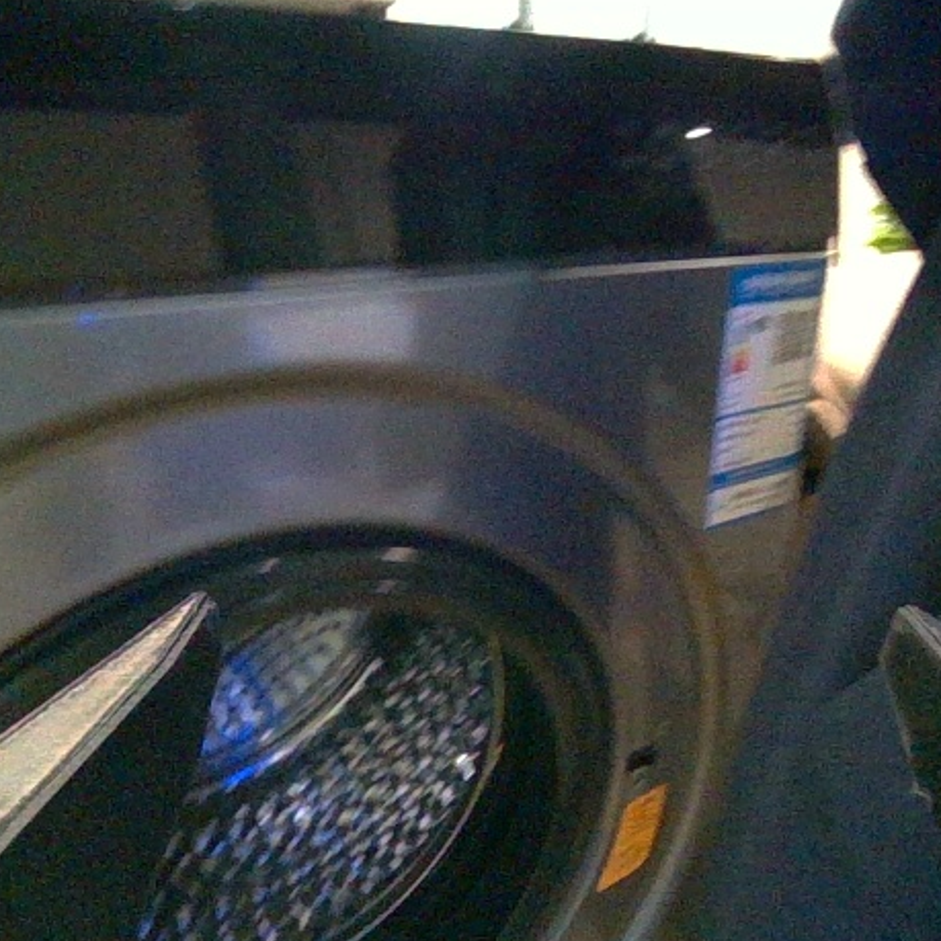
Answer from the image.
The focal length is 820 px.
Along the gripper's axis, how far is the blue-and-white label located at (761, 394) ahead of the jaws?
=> 28.2 cm
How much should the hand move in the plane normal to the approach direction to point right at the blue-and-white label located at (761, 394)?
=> Right by 13.1 cm and down by 9.6 cm
